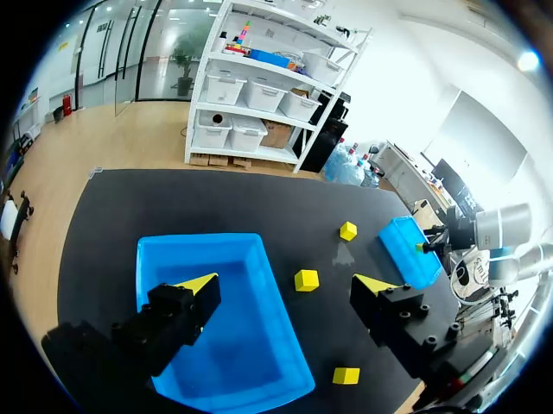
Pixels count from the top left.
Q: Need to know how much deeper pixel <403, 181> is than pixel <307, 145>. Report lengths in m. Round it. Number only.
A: 1.1
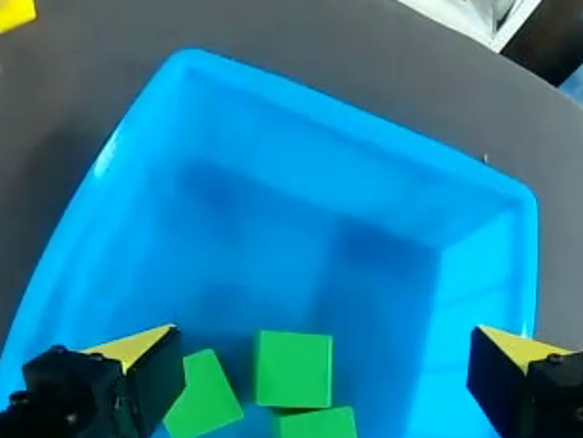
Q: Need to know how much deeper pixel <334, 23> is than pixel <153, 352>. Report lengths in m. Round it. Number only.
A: 0.2
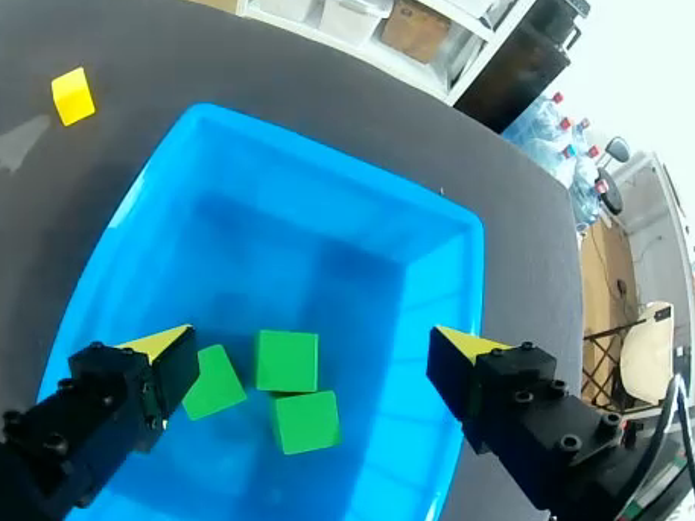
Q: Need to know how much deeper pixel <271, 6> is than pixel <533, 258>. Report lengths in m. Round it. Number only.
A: 0.8
